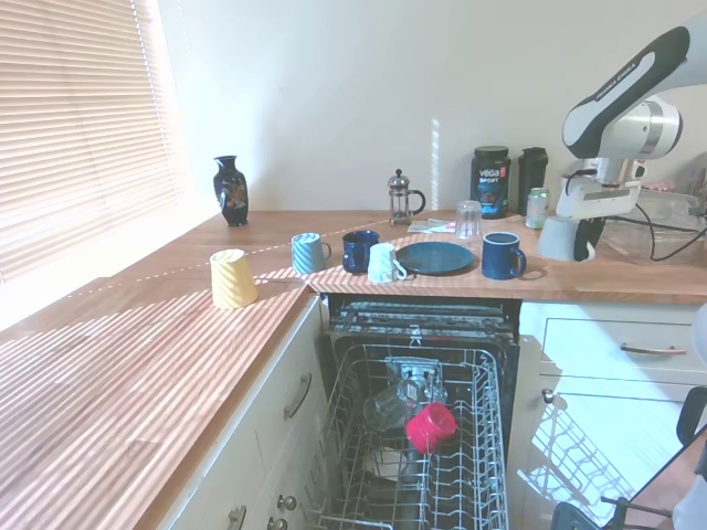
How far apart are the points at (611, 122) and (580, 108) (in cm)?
6.7
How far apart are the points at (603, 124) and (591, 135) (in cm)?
2.6
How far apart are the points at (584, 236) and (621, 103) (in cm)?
33.1
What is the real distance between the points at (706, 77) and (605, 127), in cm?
14.7
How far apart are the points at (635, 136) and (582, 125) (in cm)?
8.6
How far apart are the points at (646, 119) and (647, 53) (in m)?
0.143
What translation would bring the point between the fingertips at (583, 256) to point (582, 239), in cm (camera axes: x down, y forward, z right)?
-3.7, -2.3, -1.4
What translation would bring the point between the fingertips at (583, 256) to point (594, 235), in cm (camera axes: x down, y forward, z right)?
-4.4, -2.7, 0.9
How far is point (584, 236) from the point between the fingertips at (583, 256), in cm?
5.2
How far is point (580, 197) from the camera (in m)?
0.845
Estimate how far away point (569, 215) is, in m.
0.853
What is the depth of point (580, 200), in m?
0.849
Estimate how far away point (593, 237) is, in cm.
92.1
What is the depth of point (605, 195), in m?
0.880
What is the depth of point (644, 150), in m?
0.737
